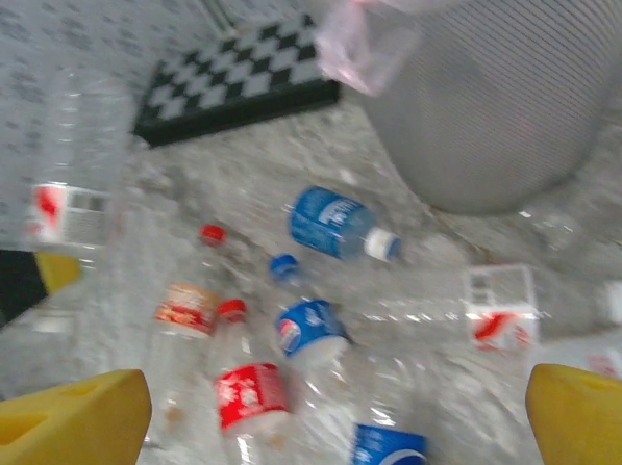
[INFO] remaining stroke from the jaw tips to the bottle at (183, 321): 28.2 cm
[INFO] the bottle at (183, 321) lateral position vs fingertips: left: 16.1 cm
